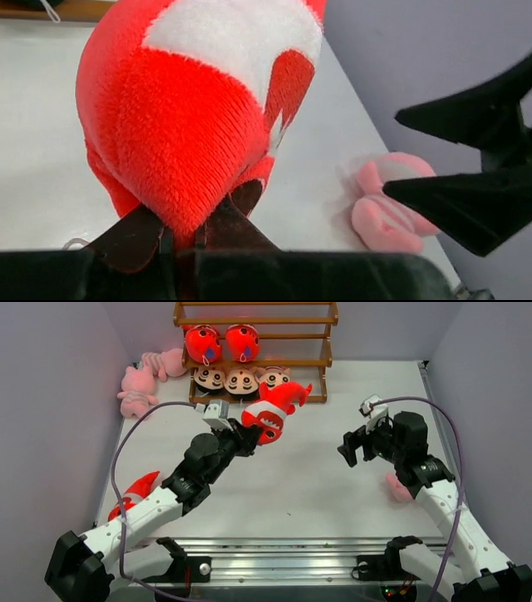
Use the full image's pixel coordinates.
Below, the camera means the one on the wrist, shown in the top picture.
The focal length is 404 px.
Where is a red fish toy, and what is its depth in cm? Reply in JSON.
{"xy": [207, 85], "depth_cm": 10.0}
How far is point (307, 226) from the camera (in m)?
0.52
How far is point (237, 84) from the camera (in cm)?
10.2
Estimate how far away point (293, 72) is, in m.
0.12
